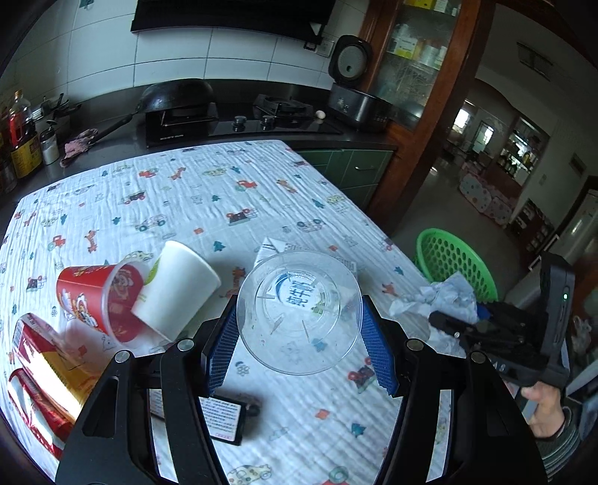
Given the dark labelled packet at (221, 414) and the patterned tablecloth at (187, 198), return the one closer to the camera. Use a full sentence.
In this photo, of the dark labelled packet at (221, 414) and the patterned tablecloth at (187, 198), the one closer to the camera is the dark labelled packet.
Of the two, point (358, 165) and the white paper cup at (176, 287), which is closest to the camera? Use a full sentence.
Between the white paper cup at (176, 287) and point (358, 165), the nearer to the camera turns out to be the white paper cup at (176, 287).
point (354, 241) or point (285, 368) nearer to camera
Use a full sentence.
Between point (354, 241) and point (285, 368), the one closer to the camera is point (285, 368).
